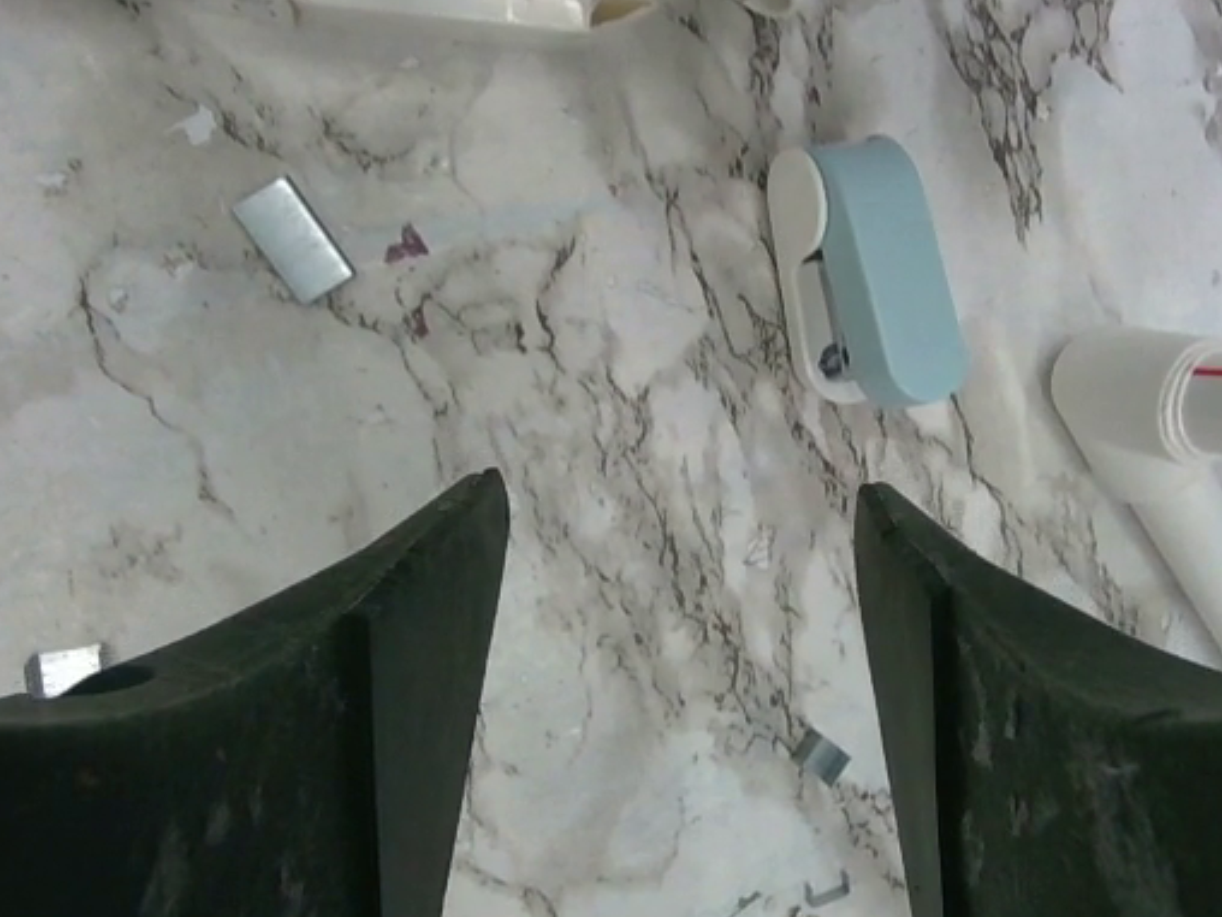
Let's figure out how wide the stapler at pixel <876, 338> is. Use mm. Just the number.
41

Quick question, how long is the stapler at pixel <876, 338>? Use mm. Just the number.
61

